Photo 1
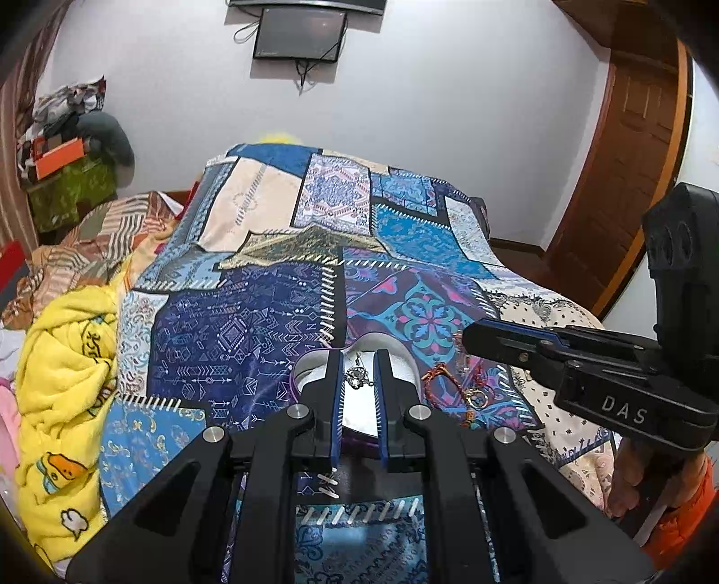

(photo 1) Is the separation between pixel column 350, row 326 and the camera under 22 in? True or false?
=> true
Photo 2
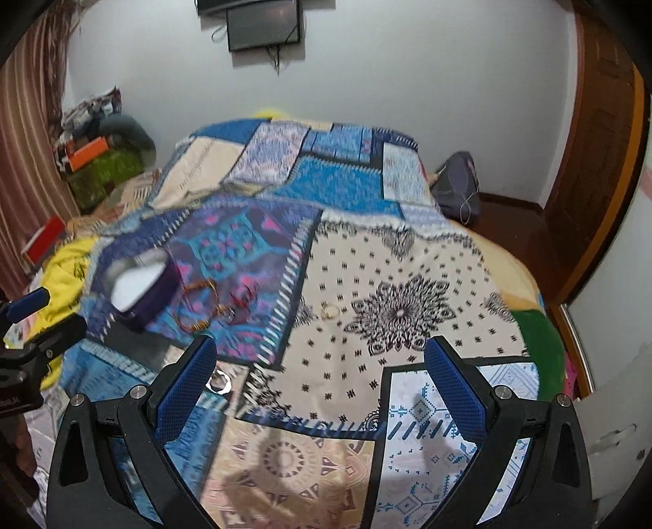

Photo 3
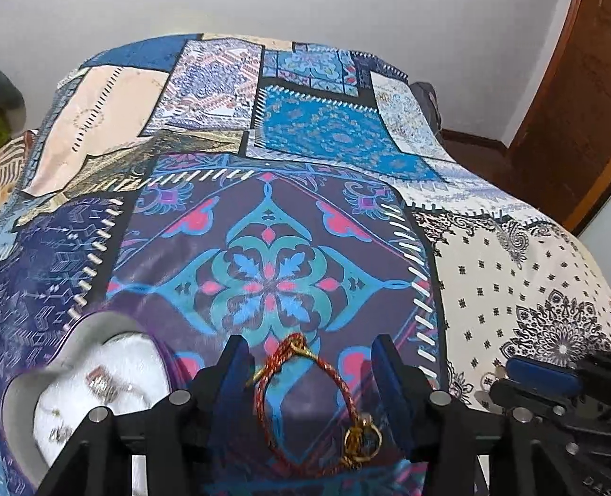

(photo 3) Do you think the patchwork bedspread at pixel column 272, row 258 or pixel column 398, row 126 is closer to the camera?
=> the patchwork bedspread at pixel column 272, row 258
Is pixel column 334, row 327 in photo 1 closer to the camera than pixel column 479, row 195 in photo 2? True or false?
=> true
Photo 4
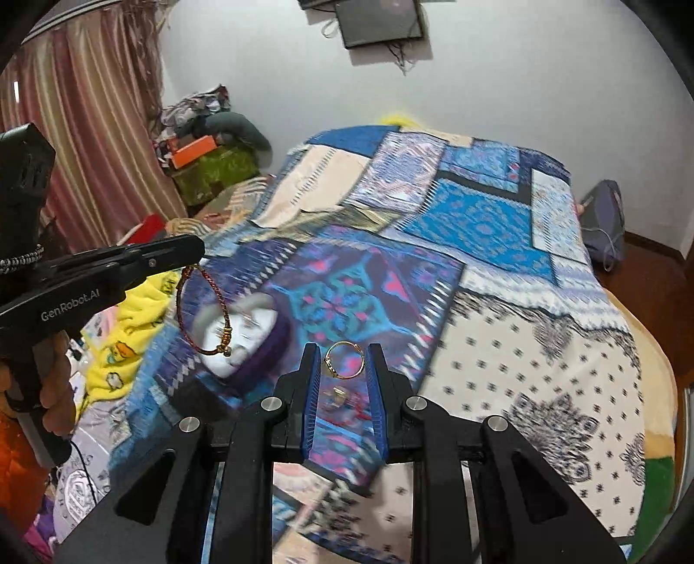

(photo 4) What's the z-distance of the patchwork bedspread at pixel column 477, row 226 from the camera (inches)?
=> 17.0 in
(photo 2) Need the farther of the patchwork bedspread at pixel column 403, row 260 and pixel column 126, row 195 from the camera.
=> pixel column 126, row 195
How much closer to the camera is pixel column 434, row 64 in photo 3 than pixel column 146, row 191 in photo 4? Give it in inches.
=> 7.8 in
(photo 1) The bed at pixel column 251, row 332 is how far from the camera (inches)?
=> 9.1 in
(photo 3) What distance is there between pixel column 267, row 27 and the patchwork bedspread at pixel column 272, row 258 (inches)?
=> 50.2 in
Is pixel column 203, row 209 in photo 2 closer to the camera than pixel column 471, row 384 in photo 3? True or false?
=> false
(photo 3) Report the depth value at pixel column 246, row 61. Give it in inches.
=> 18.4 in
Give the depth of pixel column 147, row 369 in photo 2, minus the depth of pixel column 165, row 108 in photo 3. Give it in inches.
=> -8.1 in
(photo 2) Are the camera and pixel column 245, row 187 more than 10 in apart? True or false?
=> true
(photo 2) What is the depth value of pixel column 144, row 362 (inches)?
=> 7.5 in
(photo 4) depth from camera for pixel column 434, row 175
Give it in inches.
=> 20.9 in
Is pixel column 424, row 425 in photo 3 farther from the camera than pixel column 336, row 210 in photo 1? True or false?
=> false
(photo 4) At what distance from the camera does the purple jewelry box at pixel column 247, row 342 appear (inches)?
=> 9.0 in
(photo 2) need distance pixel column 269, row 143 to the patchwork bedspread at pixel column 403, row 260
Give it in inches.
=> 22.5 in
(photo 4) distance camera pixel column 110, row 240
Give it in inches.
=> 50.7 in
